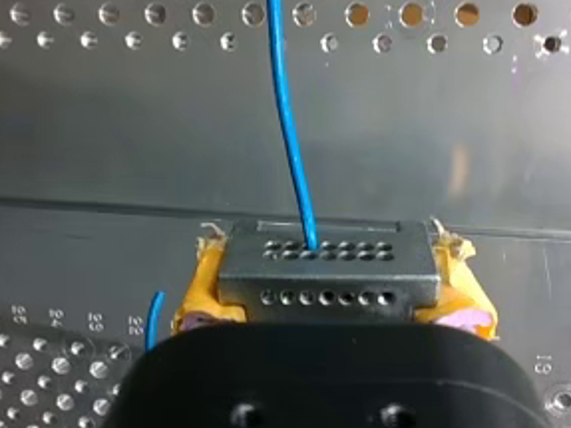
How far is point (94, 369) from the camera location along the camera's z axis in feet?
0.957

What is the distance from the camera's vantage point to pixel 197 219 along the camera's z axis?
0.852ft

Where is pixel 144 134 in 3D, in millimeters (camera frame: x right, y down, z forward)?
(-59, -33, 256)

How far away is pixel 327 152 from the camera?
238mm

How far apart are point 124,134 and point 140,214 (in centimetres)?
3.5

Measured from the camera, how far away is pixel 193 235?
0.262 m

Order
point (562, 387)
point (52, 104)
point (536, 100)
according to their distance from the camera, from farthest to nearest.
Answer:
point (52, 104) → point (562, 387) → point (536, 100)

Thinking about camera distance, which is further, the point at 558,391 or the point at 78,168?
the point at 78,168

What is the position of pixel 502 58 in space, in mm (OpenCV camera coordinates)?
(79, -57, 214)

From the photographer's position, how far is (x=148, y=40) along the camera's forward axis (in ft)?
0.805

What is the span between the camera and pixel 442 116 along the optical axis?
0.224 m

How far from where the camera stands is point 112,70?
0.828ft

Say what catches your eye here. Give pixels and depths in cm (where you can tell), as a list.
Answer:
- connector (325, 271): 11.6 cm
- blue cable (291, 120)

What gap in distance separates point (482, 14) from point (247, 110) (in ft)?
0.315

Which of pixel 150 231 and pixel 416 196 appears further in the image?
pixel 150 231

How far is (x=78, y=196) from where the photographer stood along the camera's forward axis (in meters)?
0.271

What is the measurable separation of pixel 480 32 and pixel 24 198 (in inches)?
8.13

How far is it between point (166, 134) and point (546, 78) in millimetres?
151
